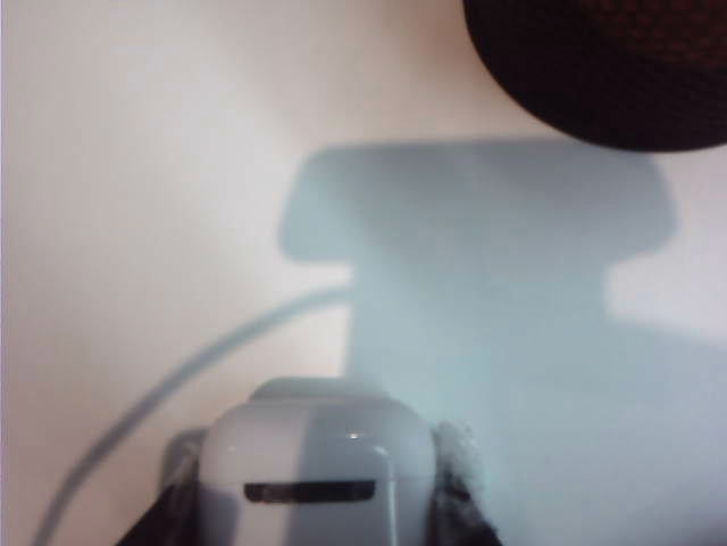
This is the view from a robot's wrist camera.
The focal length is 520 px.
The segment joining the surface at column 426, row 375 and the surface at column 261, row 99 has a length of 0.076 metres.
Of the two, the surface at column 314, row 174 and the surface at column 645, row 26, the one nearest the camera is the surface at column 645, row 26.
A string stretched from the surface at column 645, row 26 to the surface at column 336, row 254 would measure 0.072 metres.
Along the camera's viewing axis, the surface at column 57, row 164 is 0.133 metres out.
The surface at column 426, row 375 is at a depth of 0.111 metres.
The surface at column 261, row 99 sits 0.126 metres from the camera.
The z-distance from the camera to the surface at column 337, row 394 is 0.113 metres.
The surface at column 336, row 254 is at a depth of 0.118 metres.
